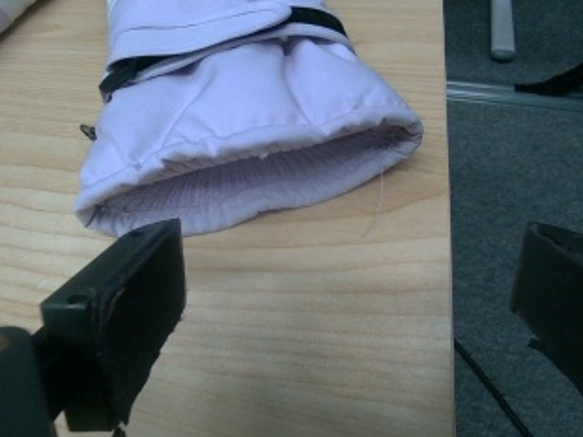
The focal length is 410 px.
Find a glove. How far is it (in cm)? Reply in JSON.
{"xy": [251, 124], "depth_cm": 12.1}
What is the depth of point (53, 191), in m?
0.16
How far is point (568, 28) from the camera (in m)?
1.41
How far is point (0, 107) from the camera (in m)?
0.20
